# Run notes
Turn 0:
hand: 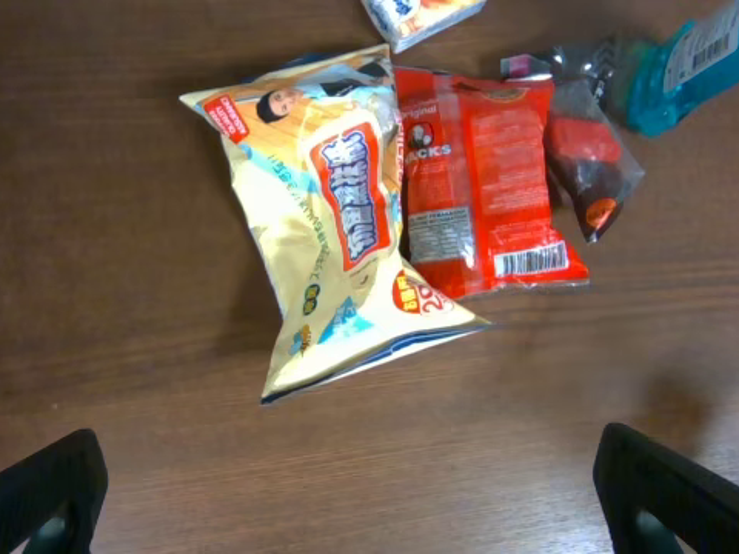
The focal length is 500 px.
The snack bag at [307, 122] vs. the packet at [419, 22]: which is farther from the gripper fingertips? packet
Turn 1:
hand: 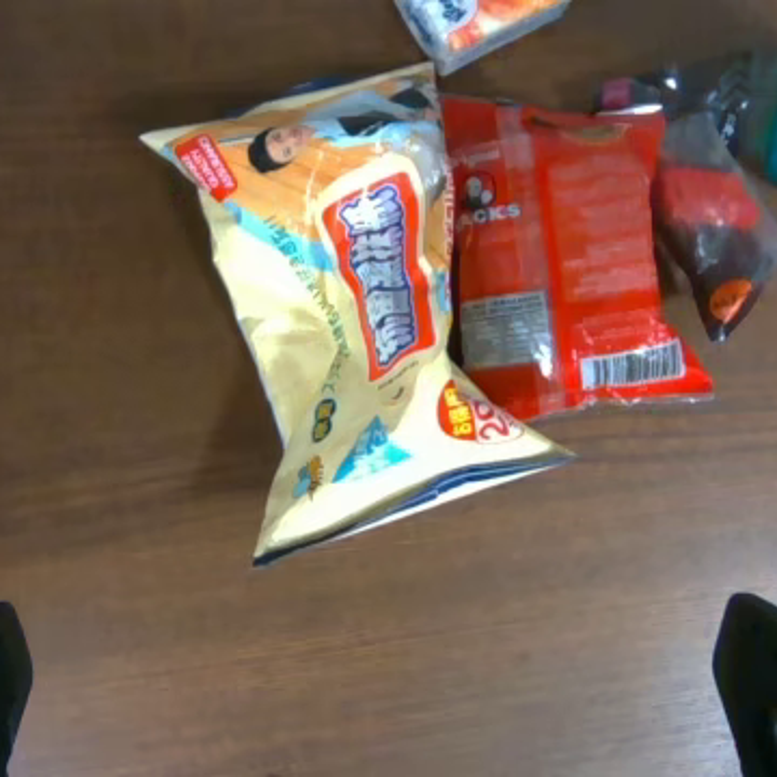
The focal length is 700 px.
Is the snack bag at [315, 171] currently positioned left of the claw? yep
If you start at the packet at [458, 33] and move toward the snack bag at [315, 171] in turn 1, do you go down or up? down
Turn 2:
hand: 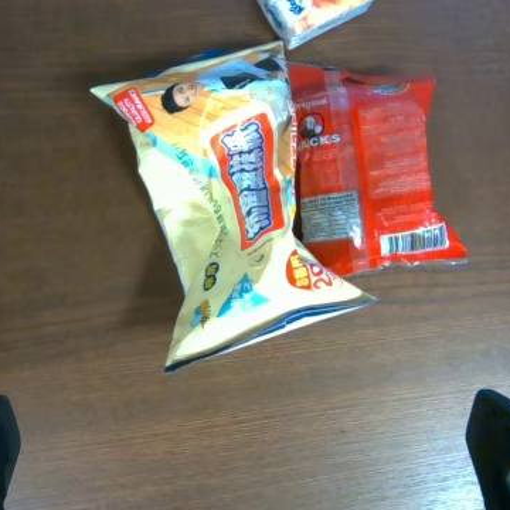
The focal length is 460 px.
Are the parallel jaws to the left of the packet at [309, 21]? yep
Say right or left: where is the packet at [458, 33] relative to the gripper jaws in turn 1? right
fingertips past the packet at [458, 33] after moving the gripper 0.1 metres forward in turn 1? nope
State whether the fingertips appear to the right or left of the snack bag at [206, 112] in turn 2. right
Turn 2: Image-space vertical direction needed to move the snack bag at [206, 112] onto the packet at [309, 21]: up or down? up
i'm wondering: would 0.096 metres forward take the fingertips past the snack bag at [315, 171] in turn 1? nope
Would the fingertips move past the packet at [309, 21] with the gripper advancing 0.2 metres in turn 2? nope
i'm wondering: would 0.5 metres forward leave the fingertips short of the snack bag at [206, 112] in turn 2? nope
